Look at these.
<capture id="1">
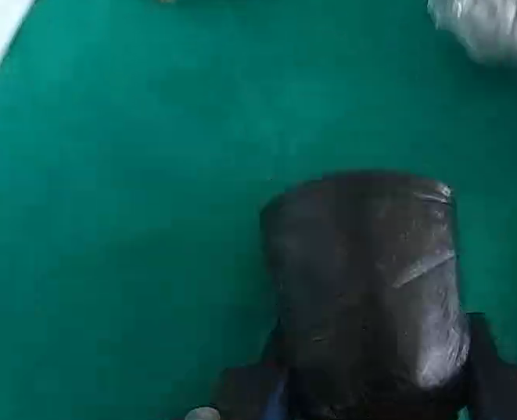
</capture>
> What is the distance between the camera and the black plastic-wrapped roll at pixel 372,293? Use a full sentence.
Along the camera's viewing axis, the black plastic-wrapped roll at pixel 372,293 is 88 mm out.
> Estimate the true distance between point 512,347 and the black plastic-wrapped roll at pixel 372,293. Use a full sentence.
From point 512,347 to the black plastic-wrapped roll at pixel 372,293 it is 72 mm.
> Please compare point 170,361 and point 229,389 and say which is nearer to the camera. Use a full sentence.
Comparing point 170,361 with point 229,389, the nearer to the camera is point 229,389.
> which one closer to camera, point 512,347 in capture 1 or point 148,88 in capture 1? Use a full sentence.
Between point 148,88 in capture 1 and point 512,347 in capture 1, the nearer to the camera turns out to be point 512,347 in capture 1.
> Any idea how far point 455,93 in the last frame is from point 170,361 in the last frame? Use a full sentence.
From point 455,93 in the last frame to point 170,361 in the last frame it is 130 mm.
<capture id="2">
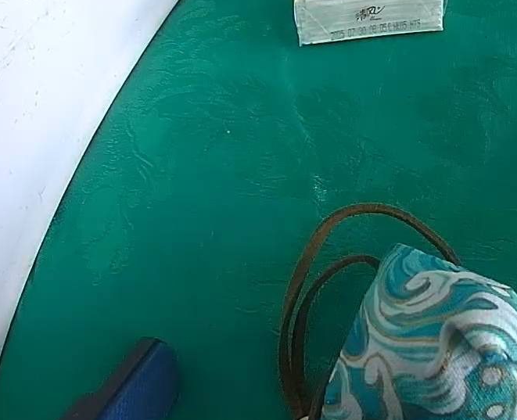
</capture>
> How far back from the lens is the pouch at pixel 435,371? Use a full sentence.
The pouch at pixel 435,371 lies at roughly 77 mm from the camera.
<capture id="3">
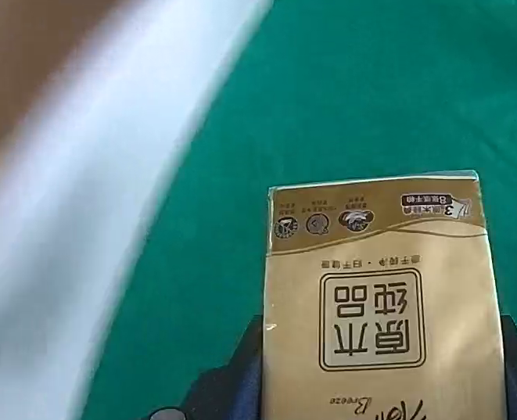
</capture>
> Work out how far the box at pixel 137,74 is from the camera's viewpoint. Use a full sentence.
The camera sees the box at pixel 137,74 at a depth of 200 mm.
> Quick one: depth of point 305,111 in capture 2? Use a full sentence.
The camera is separated from point 305,111 in capture 2 by 155 mm.
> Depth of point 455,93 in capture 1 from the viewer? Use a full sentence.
The depth of point 455,93 in capture 1 is 159 mm.
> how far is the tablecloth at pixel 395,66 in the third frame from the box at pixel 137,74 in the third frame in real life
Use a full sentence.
The segment joining the box at pixel 137,74 in the third frame and the tablecloth at pixel 395,66 in the third frame has a length of 200 mm.
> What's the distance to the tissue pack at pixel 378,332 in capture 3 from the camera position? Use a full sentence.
Judging by eye, the tissue pack at pixel 378,332 in capture 3 is 98 mm from the camera.
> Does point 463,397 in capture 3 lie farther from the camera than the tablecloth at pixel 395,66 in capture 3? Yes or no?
no
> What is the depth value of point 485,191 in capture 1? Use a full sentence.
Along the camera's viewing axis, point 485,191 in capture 1 is 146 mm out.
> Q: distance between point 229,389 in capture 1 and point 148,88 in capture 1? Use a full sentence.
Point 229,389 in capture 1 and point 148,88 in capture 1 are 108 mm apart.
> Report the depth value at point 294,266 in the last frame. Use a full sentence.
The distance from the camera to point 294,266 in the last frame is 111 mm.
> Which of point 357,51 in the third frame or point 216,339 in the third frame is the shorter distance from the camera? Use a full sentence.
Between point 357,51 in the third frame and point 216,339 in the third frame, the lens is nearest to point 216,339 in the third frame.
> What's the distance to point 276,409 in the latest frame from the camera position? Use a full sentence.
The distance from the camera to point 276,409 in the latest frame is 95 mm.
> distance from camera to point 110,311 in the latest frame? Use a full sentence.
Point 110,311 in the latest frame sits 223 mm from the camera.
